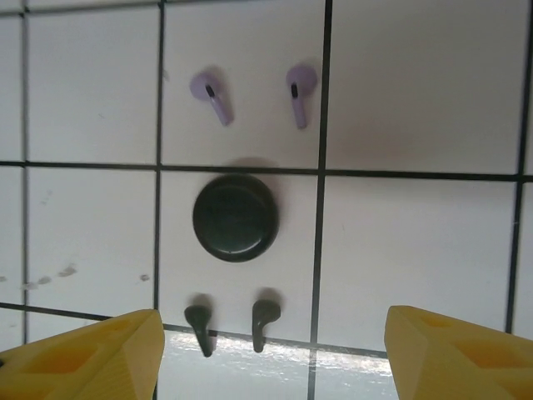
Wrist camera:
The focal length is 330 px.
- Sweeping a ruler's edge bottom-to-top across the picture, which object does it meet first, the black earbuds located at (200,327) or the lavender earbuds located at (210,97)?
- the black earbuds
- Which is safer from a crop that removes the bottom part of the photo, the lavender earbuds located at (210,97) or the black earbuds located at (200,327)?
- the lavender earbuds
